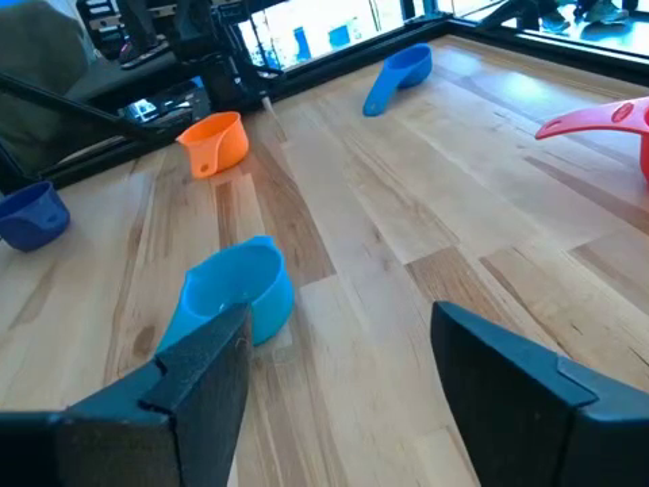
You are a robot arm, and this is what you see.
The distance between the lens and the spot at (121, 398) is 2.3 inches.
When the spot at (166, 125) and the spot at (145, 264) are compared by camera distance, the farther is the spot at (166, 125).
A string stretched from the spot at (515, 430) to the spot at (166, 125) would measure 27.8 inches.
The depth at the spot at (526, 94) is 18.1 inches.
